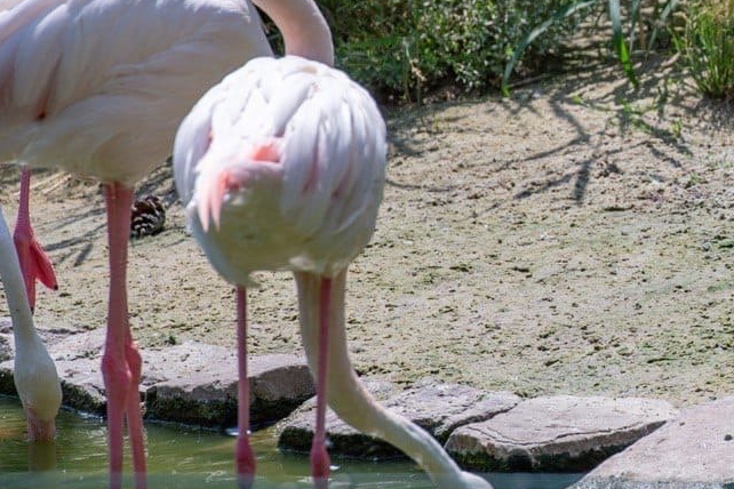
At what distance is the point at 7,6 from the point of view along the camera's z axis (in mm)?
8800

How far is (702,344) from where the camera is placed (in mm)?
11324

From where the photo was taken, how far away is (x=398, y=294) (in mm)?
12912

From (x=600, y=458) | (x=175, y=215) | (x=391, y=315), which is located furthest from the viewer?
(x=175, y=215)

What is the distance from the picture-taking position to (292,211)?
7.05m

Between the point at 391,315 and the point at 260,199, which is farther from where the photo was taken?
the point at 391,315

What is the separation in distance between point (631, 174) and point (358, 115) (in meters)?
6.97

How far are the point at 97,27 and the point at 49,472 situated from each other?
7.56 ft

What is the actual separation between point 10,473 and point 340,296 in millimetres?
2633

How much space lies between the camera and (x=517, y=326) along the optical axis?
39.4 feet

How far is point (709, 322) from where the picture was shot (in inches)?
459

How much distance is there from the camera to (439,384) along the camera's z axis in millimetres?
10797

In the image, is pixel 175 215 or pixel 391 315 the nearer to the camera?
pixel 391 315

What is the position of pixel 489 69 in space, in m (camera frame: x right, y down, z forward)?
(0.63, -0.89, 16.88)

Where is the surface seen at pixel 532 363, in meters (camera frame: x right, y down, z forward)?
(0.56, 0.41, 11.30)

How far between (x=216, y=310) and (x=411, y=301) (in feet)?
2.69

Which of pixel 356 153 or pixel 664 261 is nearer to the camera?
pixel 356 153

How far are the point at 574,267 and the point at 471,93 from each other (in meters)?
4.04

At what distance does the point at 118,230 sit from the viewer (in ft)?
29.9

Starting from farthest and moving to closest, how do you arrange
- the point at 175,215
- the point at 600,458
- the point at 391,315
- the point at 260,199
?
the point at 175,215, the point at 391,315, the point at 600,458, the point at 260,199

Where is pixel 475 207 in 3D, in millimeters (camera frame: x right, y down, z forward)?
(471, -162, 14453)

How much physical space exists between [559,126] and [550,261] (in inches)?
96.4

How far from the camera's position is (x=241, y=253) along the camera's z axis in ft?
23.5
